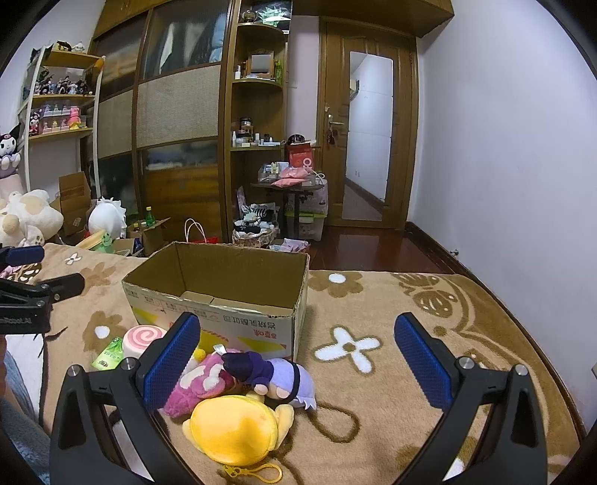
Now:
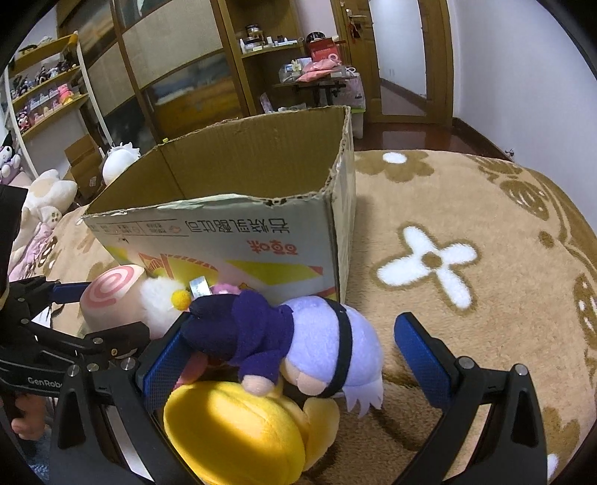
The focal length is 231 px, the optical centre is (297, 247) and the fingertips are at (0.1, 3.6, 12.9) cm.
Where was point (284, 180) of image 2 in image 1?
[262, 290]
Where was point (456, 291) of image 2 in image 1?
[362, 364]
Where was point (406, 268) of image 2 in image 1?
[332, 351]
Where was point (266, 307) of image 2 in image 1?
[263, 358]
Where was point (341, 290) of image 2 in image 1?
[293, 358]
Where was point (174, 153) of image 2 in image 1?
[186, 252]
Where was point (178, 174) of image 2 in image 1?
[184, 266]
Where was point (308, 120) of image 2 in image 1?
[283, 259]
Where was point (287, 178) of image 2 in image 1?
[264, 290]
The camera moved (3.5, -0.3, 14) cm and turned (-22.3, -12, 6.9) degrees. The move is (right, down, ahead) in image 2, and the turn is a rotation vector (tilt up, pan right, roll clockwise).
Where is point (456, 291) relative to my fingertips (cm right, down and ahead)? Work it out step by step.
Same point in image 1: (362, 364)
Lens distortion: too large to triangulate
Depth by eye ≈ 14.8 cm
Right of the camera ≈ 12.5 cm
Down from the camera ≈ 3.5 cm
Offset = (right, down, depth) - fingertips = (12.5, 3.5, 14.8) - (0.1, 3.6, 12.9) = (12.4, -0.1, 1.9) cm
Between the fingers? no
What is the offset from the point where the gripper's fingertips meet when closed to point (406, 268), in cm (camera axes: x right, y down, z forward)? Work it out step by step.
Same point in image 1: (332, 351)
Lens distortion: too large to triangulate
Depth by eye ≈ 17.7 cm
Right of the camera ≈ 9.1 cm
Down from the camera ≈ 1.7 cm
Offset = (right, down, depth) - fingertips = (9.1, 1.7, 17.7) - (0.1, 3.6, 12.9) = (9.0, -1.9, 4.8) cm
Between the fingers? no
